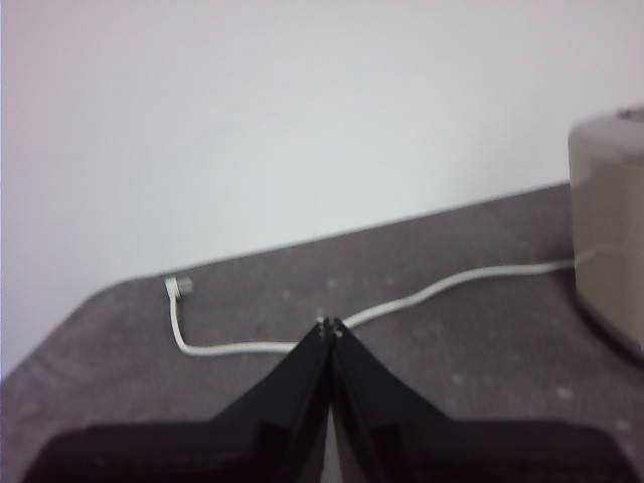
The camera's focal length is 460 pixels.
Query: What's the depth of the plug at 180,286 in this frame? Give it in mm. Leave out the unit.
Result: 687
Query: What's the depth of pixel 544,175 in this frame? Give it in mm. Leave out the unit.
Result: 797
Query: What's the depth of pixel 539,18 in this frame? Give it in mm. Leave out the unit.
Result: 698
